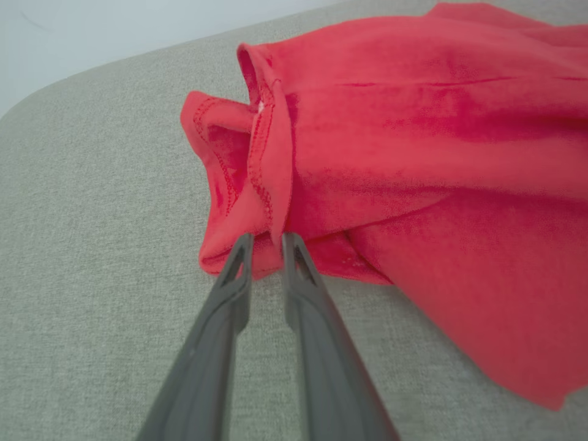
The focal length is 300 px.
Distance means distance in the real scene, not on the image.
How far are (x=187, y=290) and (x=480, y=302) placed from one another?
0.130 metres

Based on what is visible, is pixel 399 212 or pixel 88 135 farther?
pixel 88 135

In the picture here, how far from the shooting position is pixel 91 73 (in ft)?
0.941

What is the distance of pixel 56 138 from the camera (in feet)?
0.780

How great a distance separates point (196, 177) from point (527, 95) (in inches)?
6.43

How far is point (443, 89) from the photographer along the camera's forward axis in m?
0.124

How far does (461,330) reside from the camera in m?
0.114

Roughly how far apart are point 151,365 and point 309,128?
0.133 m

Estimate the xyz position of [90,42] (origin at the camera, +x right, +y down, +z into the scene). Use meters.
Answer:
(-0.307, -0.272, 0.418)

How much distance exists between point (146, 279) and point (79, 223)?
2.91 inches

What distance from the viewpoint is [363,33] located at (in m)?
0.135

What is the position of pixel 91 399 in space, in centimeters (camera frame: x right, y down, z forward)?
(-10.2, 9.1, 13.3)

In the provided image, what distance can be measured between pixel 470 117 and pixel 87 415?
0.725ft

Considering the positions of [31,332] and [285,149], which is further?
[31,332]

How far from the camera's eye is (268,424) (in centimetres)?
12.1

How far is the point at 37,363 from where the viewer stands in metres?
0.145

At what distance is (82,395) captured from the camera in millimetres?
134

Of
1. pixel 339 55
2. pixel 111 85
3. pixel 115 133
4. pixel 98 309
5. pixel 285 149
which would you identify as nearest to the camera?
pixel 285 149

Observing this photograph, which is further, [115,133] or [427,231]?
[115,133]

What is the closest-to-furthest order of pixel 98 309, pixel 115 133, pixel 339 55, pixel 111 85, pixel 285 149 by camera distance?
pixel 285 149 → pixel 339 55 → pixel 98 309 → pixel 115 133 → pixel 111 85

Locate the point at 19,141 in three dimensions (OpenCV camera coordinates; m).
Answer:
(-0.264, -0.078, 0.254)

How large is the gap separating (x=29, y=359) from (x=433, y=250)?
0.713 ft

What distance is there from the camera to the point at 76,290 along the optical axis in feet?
0.524
